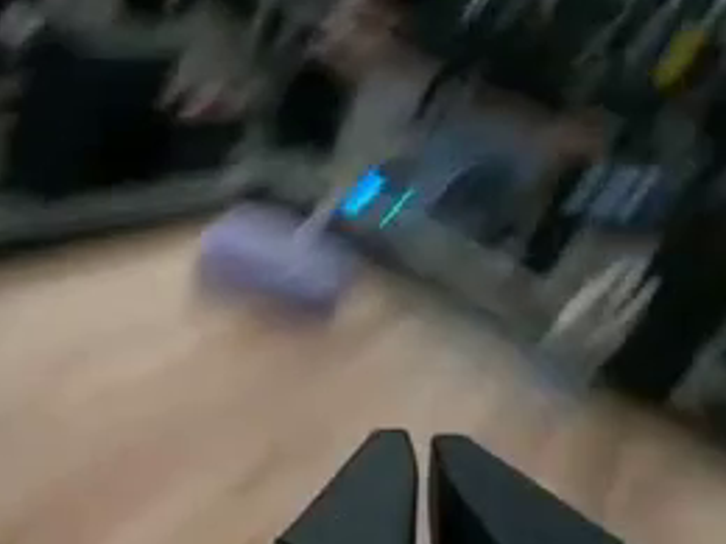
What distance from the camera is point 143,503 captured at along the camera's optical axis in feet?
1.17

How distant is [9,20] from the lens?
11.509ft

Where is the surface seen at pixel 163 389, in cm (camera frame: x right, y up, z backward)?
(-9.9, -5.8, -44.1)

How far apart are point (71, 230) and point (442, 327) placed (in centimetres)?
26.6

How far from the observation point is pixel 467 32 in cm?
293.8

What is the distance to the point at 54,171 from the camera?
310.0 cm

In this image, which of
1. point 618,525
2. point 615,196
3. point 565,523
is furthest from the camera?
point 615,196

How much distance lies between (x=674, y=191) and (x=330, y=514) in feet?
1.72

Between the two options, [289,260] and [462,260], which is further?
[462,260]

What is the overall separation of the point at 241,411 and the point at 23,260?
0.540ft

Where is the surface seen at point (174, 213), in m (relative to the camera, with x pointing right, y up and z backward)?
(-0.139, 0.042, -0.665)

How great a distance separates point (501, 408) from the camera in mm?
567

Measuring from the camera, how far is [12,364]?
41.2 centimetres

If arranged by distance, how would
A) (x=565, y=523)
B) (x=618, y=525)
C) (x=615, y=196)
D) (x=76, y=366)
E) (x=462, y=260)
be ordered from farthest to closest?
(x=462, y=260), (x=615, y=196), (x=618, y=525), (x=76, y=366), (x=565, y=523)

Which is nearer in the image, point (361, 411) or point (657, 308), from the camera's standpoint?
point (361, 411)

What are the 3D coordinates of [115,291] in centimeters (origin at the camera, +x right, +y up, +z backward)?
(-14.2, -1.2, -51.7)

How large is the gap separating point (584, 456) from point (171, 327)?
0.26 meters

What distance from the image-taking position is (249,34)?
381.0cm

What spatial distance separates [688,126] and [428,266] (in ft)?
0.90

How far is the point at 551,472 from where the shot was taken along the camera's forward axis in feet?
1.69

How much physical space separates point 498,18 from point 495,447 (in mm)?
2541

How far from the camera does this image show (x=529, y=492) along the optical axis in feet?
0.29

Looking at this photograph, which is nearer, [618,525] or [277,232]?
[618,525]
